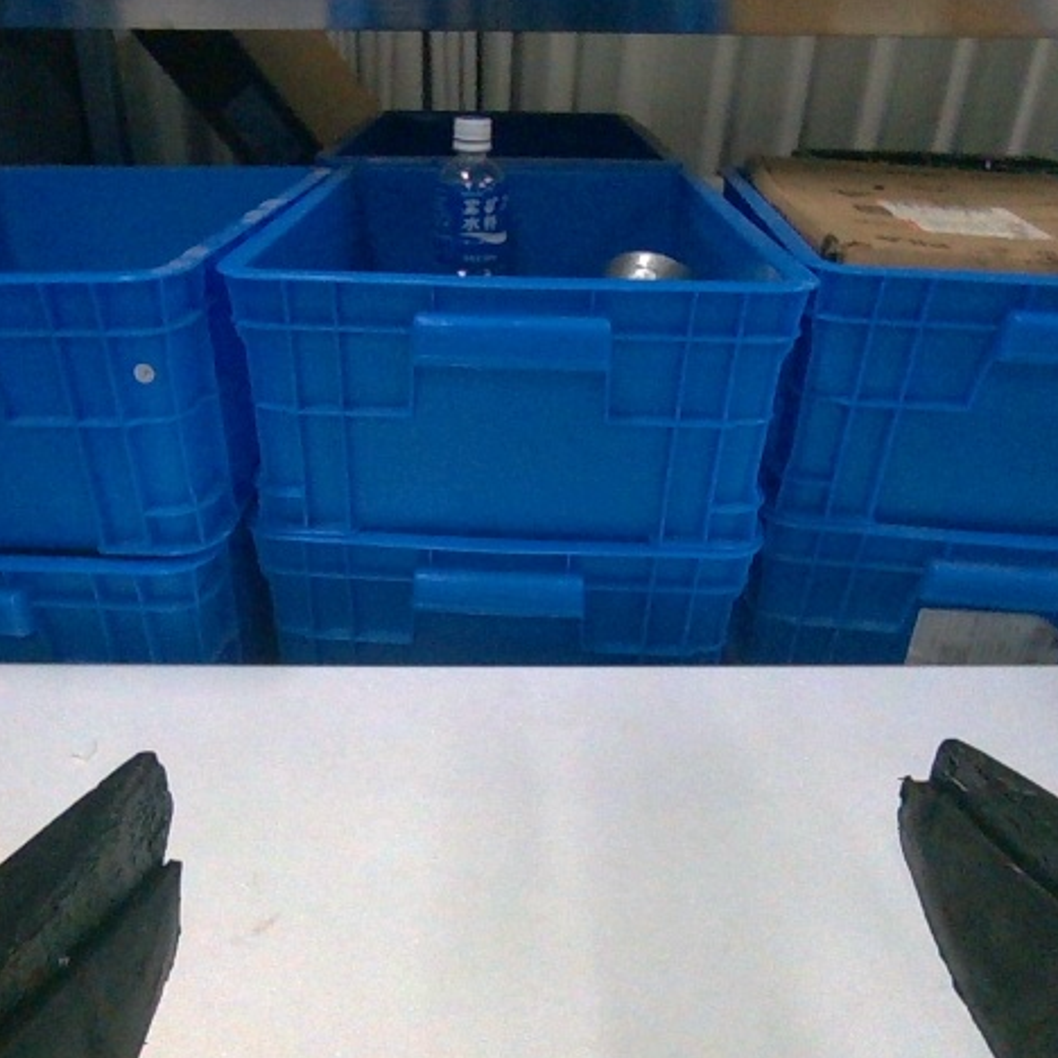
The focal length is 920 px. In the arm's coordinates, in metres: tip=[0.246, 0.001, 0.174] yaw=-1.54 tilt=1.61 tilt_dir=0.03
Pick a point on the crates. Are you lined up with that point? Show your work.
Crates: pixel (507, 367)
Going straight down, the gripper lands: below the picture
Offset right in the picture ≈ 0.013 m
Offset up in the picture ≈ 0.387 m
Picture right, in the arm's axes = (cos(yaw), sin(yaw)) = (cos(-1.54), sin(-1.54)) = (0.031, -1.000)
Picture up, in the arm's axes = (-sin(yaw), cos(yaw)) = (1.000, 0.031)
Move = offset right × picture right + offset up × picture up = 0.013 × (0.031, -1.000) + 0.387 × (1.000, 0.031) = (0.387, -0.001) m
New position = tip + move = (0.246, 0.001) + (0.387, -0.001) = (0.633, 0.000) m
Length of the move = √(0.387² + (-0.001)²) = 0.387 m
Lined up (within 0.02 m)? 0.387 ≥ 0.02, so no
